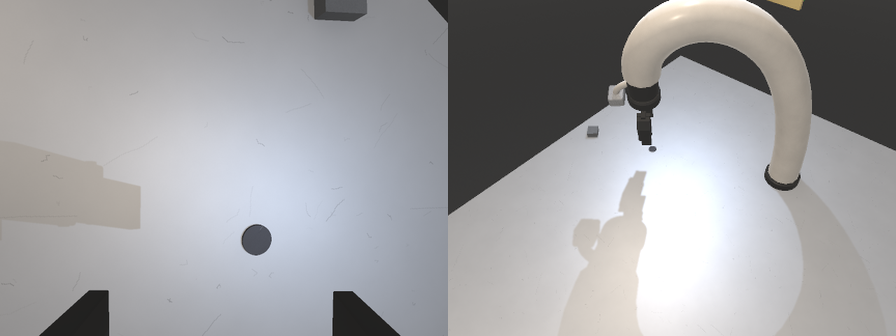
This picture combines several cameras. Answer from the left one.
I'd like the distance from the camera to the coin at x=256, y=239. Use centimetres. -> Roughly 25.2 centimetres.
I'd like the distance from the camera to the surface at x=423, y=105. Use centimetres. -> Roughly 28.3 centimetres.
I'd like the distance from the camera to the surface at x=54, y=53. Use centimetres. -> Roughly 21.5 centimetres.
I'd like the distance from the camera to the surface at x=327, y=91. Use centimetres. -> Roughly 26.2 centimetres.
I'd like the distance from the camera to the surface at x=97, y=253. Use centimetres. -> Roughly 22.8 centimetres.
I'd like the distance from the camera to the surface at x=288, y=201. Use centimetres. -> Roughly 25.9 centimetres.
